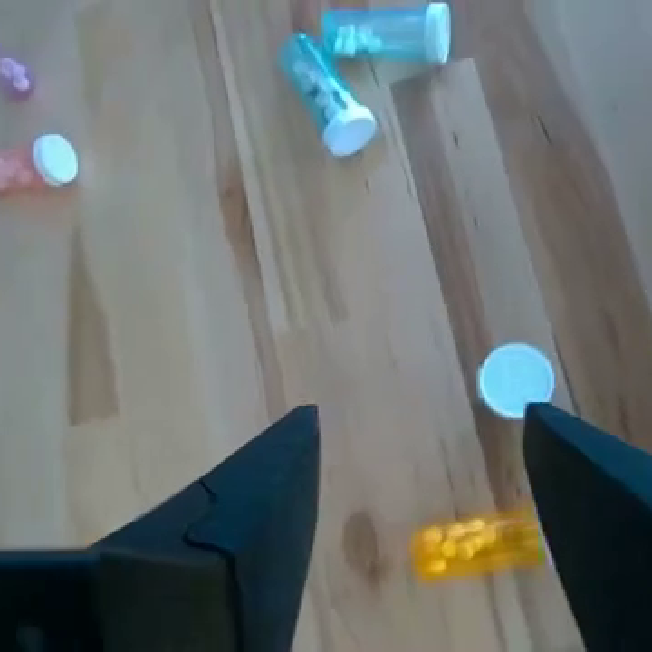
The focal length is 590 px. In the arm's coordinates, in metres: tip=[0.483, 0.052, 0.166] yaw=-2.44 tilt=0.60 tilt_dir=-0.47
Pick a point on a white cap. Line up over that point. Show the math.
White cap: pixel (515, 377)
Spot straight below the gripper: (491, 435)
Gap right in the picture: about 0.013 m
Gap up in the picture: about 0.020 m
Picture right, in the arm's axes = (cos(yaw), sin(yaw)) = (cos(-2.44), sin(-2.44)) = (-0.764, -0.645)
Picture up, in the arm's axes = (-sin(yaw), cos(yaw)) = (0.645, -0.764)
Move = gap right * picture right + gap up * picture up = 0.013 * (-0.764, -0.645) + 0.020 * (0.645, -0.764) = (0.003, -0.024) m
Goal = tip + move = (0.483, 0.052) + (0.003, -0.024) = (0.486, 0.028) m
Length of the move = sqrt(0.003^2 + (-0.024)^2) = 0.024 m
Already lined up (within 0.02 m)? 0.024 >= 0.02, so no
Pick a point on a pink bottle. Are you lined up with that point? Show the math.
Pink bottle: pixel (35, 165)
Spot straight below the gripper: (491, 435)
Gap right in the picture: about -0.248 m
Gap up in the picture: about 0.149 m
Picture right, in the arm's axes = (cos(yaw), sin(yaw)) = (cos(-2.44), sin(-2.44)) = (-0.764, -0.645)
Picture up, in the arm's axes = (-sin(yaw), cos(yaw)) = (0.645, -0.764)
Move = gap right * picture right + gap up * picture up = -0.248 * (-0.764, -0.645) + 0.149 * (0.645, -0.764) = (0.286, 0.046) m
Goal = tip + move = (0.483, 0.052) + (0.286, 0.046) = (0.769, 0.098) m
Length of the move = sqrt(0.286^2 + 0.046^2) = 0.290 m
Lined up (within 0.02 m)? 0.290 >= 0.02, so no
